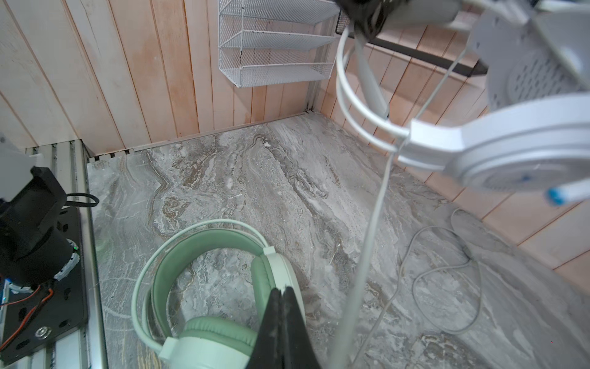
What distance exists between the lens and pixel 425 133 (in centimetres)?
17.0

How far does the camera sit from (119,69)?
46.3 centimetres

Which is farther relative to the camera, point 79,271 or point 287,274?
point 79,271

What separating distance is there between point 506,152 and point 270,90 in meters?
0.670

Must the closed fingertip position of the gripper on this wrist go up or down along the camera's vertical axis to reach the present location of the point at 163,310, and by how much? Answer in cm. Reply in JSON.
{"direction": "down", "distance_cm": 9.7}

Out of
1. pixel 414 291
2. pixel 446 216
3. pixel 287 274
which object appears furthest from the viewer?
pixel 446 216

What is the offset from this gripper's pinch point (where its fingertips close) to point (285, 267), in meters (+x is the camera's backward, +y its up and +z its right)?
(-0.144, -0.044, 0.006)

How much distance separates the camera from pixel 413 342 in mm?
293

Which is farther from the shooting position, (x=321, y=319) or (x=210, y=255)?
(x=210, y=255)

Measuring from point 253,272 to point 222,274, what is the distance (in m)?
0.101

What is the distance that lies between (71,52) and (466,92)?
852 millimetres

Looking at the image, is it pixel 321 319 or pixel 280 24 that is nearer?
pixel 321 319

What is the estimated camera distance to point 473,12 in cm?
22.3

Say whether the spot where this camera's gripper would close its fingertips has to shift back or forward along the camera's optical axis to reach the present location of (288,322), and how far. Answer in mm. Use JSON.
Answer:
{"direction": "back", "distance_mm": 23}

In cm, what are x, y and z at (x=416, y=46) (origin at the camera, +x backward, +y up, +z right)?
(-53.6, 32.5, 35.4)

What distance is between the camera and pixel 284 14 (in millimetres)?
527

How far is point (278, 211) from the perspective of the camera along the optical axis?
424 mm

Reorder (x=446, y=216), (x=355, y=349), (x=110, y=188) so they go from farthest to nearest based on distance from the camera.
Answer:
(x=446, y=216) → (x=110, y=188) → (x=355, y=349)

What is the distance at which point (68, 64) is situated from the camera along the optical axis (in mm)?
412

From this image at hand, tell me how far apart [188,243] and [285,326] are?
27.3cm

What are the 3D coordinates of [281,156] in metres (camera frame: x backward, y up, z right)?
(-0.558, 0.061, 0.001)

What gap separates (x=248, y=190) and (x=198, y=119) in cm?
32.2

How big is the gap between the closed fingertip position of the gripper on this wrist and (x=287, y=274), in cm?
14.6

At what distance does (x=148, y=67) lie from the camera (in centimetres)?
49.0

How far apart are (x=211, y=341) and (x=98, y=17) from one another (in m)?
0.564

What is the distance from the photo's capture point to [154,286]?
254 millimetres

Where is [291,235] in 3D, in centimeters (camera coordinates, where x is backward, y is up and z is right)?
(-38.8, -9.7, 2.0)
